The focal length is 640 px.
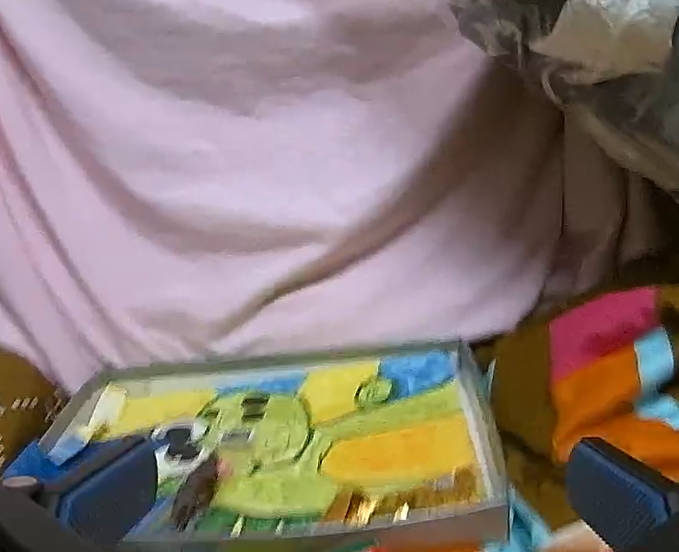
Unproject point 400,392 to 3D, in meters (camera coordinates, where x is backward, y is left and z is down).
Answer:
(-0.552, -0.053, 0.101)

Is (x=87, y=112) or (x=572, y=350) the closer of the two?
(x=572, y=350)

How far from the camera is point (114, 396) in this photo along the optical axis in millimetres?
593

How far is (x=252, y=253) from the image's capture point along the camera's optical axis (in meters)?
0.601

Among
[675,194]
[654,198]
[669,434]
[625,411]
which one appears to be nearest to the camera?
[669,434]

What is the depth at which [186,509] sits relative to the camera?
42.1 centimetres

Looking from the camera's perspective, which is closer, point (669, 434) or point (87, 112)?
point (669, 434)

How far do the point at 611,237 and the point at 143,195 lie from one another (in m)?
0.453

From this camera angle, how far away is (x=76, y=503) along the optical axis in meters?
0.093

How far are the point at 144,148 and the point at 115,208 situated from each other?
6.6cm

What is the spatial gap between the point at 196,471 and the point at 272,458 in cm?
6.1

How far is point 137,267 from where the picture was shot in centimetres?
60.3

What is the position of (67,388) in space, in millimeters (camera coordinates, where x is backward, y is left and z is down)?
(-573, 263, 107)

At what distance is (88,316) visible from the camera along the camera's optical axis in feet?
1.961

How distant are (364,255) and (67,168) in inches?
12.42

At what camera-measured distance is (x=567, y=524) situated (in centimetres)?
33.2

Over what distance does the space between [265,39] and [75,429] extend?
1.348 ft

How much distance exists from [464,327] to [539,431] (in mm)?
187

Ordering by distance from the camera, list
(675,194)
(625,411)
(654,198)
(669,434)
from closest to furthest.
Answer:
1. (669,434)
2. (625,411)
3. (675,194)
4. (654,198)

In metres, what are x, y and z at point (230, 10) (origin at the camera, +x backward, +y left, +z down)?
(-0.597, 0.110, -0.265)

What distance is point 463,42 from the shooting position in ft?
2.035

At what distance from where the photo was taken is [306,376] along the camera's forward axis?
58.8 cm

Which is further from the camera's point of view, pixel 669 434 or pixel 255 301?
pixel 255 301
